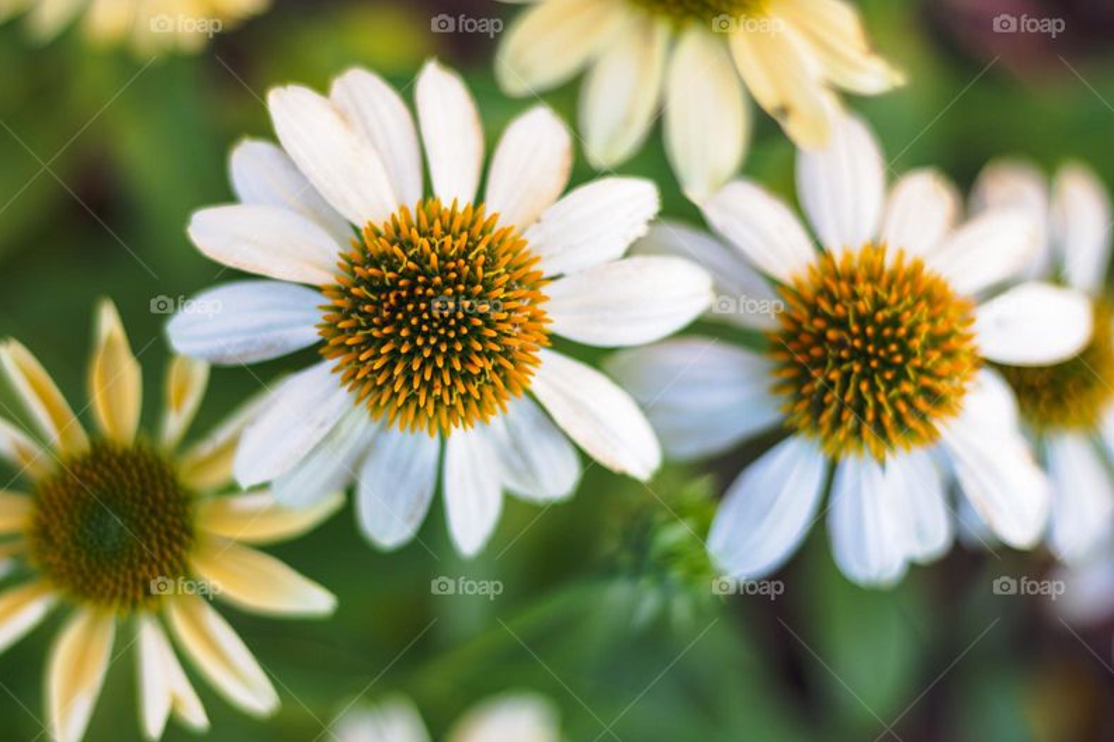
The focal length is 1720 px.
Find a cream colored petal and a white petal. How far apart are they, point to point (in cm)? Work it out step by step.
Cream colored petal: at (261, 517), depth ≈ 24.9 cm
White petal: at (700, 394), depth ≈ 25.9 cm
Offset in the image plane ≈ 6.7 cm
Depth offset = 25.9 - 24.9 = 1.0 cm
Straight-line distance = √(offset in the image plane² + depth offset²) = √(6.7² + 1.0²) = 6.8 cm
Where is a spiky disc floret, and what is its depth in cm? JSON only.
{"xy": [437, 316], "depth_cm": 23.8}
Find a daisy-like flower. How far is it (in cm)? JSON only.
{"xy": [430, 304], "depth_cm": 23.7}
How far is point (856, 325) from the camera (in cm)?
26.0
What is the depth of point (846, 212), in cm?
26.4
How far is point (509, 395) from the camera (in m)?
0.243
